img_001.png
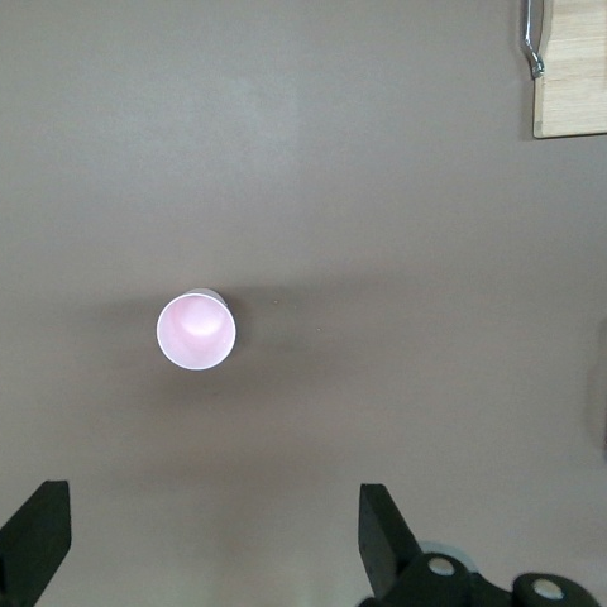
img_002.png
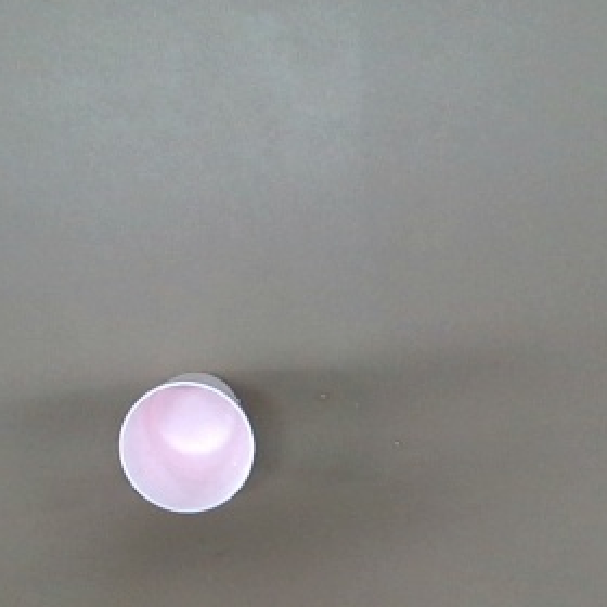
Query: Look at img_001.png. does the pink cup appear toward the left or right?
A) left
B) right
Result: A)
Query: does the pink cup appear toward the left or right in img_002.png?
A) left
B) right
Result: A)
